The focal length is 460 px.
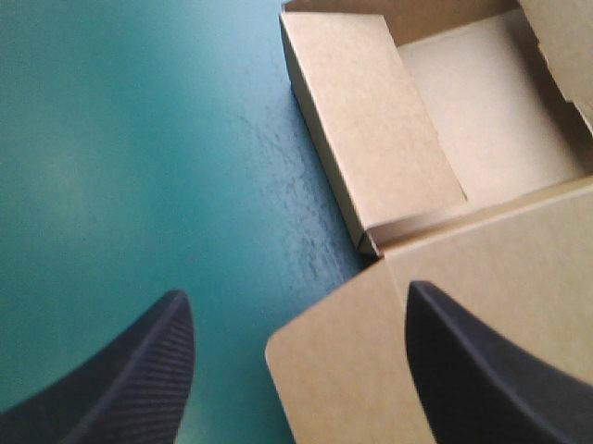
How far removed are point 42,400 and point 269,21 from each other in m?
0.45

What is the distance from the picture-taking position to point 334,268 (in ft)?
1.30

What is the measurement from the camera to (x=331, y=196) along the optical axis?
0.41 metres

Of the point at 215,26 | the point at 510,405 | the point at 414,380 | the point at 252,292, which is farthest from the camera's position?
the point at 215,26

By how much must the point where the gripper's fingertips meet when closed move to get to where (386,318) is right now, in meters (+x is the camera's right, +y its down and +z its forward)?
(0.053, 0.039, 0.149)

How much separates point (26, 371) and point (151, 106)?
0.849ft

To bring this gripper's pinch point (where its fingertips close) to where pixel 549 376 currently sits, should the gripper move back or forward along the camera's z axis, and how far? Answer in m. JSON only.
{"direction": "back", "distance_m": 0.046}

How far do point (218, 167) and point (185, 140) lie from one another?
4.3cm

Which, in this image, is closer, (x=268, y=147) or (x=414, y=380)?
(x=414, y=380)

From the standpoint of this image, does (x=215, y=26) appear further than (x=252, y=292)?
Yes

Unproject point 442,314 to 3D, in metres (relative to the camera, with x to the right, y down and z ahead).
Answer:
(0.031, 0.024, 0.096)

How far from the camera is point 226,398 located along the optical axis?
1.229ft

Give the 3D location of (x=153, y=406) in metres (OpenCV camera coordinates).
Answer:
(-0.027, 0.041, 0.091)

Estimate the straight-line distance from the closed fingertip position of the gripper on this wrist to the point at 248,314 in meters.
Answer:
0.28

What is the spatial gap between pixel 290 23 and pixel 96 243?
25.6cm

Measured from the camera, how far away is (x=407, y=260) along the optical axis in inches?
10.84

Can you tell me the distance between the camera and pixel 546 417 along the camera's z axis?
2.41 inches

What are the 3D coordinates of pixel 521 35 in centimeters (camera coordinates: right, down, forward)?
(21.6, -15.6, 43.9)

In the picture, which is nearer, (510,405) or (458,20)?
(510,405)

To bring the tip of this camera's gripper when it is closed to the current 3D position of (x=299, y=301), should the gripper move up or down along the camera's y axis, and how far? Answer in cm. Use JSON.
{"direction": "down", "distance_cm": 5.6}

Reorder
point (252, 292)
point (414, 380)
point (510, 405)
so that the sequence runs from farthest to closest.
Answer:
point (252, 292)
point (414, 380)
point (510, 405)

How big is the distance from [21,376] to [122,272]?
0.382 ft

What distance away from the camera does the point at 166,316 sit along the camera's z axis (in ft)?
0.33

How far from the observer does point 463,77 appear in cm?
43.1

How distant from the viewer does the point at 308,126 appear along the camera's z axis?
0.42 m

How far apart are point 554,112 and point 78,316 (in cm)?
45.8

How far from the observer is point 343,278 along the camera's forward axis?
393 millimetres
